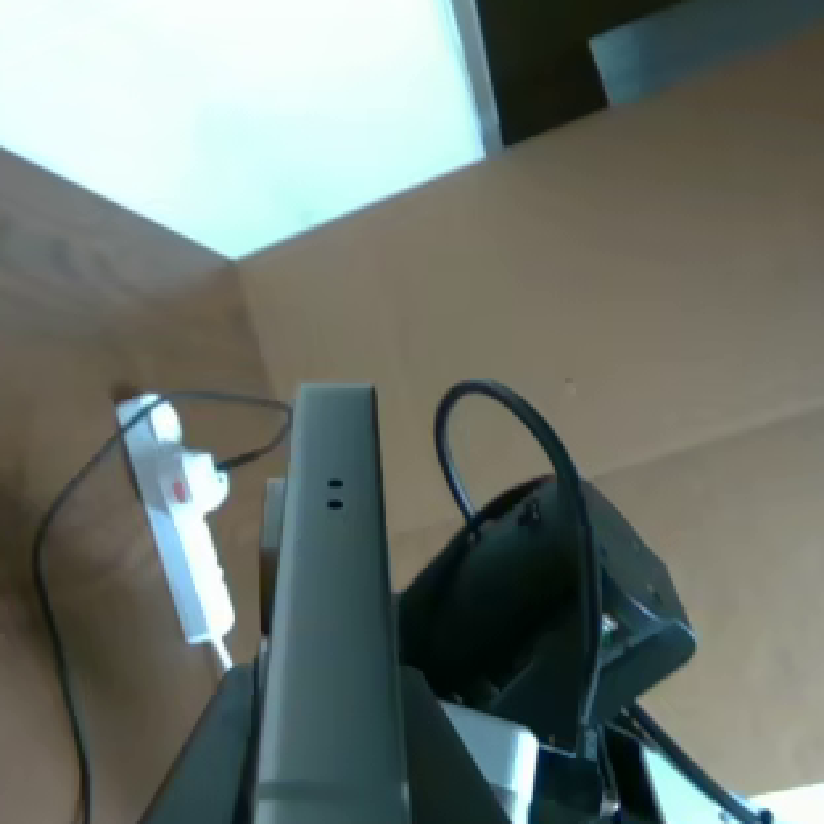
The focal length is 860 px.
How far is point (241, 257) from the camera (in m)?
1.141
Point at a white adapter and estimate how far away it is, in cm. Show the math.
Position in the image: (180, 484)
Endpoints: (156, 397), (228, 629)
Size in pixels = √((228 − 156)² + (629 − 397)²) = 243 px
Physical size ≈ 20.3 cm
Distance = focal length × physical size ÷ size in pixels = 860 × 20.3 ÷ 243 = 71.8 cm
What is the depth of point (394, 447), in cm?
107.5
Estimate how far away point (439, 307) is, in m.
1.064
